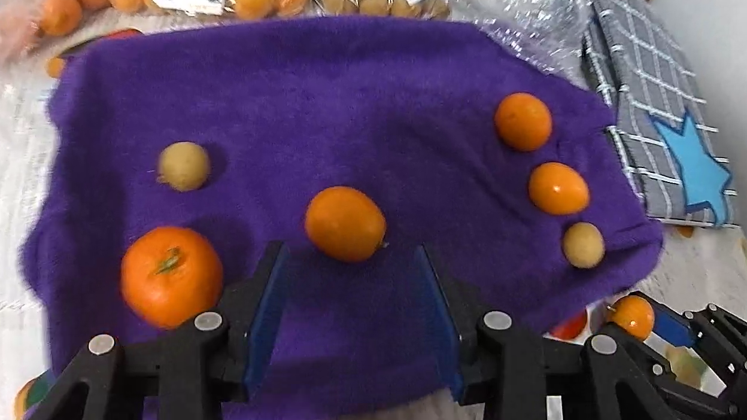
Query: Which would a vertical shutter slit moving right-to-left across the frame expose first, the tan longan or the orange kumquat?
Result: the orange kumquat
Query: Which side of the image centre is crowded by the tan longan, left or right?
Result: left
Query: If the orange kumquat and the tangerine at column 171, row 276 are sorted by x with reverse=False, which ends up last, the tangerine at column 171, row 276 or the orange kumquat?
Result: the orange kumquat
